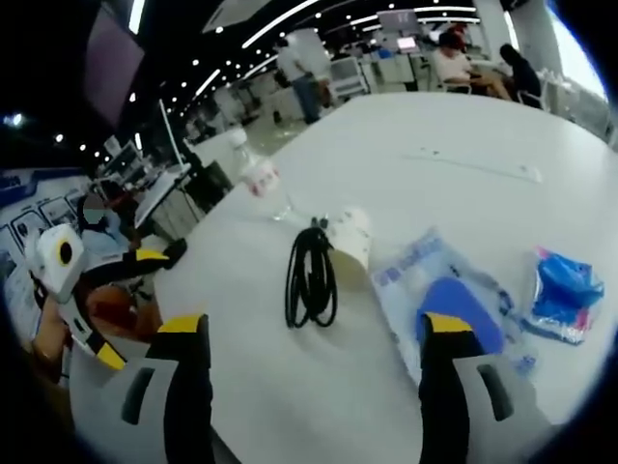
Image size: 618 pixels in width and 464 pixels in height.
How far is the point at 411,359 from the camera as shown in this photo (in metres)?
0.138

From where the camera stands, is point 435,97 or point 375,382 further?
point 435,97

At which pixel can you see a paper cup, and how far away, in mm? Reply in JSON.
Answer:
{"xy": [351, 235], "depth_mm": 210}

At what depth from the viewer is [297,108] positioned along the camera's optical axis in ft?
12.579

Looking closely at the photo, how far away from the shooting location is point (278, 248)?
0.326 m

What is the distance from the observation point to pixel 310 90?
281.2 centimetres

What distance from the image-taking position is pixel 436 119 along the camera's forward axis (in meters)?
0.444

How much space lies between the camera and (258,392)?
0.170 m

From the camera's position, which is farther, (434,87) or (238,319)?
(434,87)

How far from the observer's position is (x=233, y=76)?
12.621 ft

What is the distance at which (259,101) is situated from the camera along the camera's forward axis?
14.499 ft

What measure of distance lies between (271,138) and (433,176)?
155.06 inches

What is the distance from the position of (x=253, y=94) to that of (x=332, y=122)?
4957 millimetres

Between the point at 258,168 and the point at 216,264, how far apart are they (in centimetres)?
19.9

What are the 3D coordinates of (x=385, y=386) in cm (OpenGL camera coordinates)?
(6.7, -14.6, -13.8)

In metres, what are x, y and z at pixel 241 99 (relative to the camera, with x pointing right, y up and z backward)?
(-1.826, 3.310, -4.267)

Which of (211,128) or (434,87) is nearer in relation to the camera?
(434,87)

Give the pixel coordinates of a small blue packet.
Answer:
(561, 290)

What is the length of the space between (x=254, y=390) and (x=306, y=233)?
0.192 metres
